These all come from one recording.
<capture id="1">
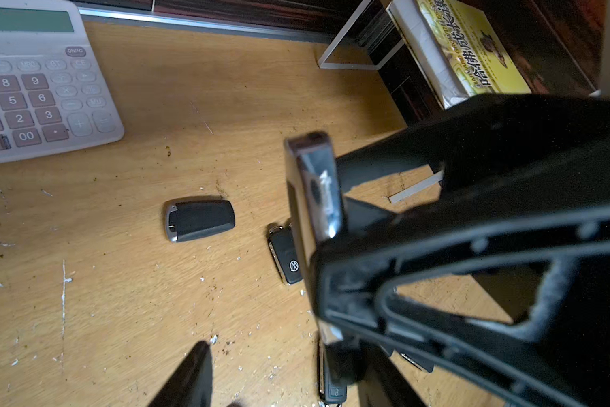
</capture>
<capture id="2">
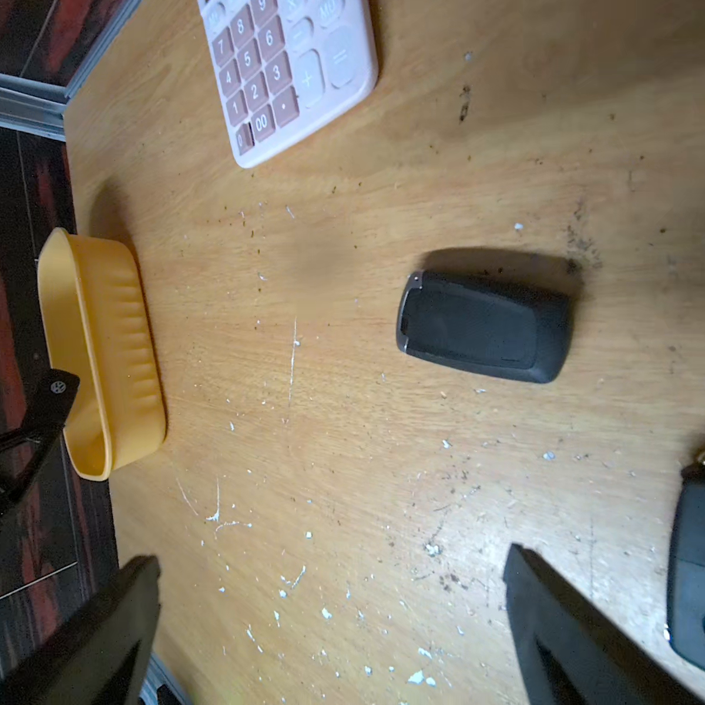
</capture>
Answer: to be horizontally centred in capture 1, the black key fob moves right.
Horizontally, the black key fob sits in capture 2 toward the right.
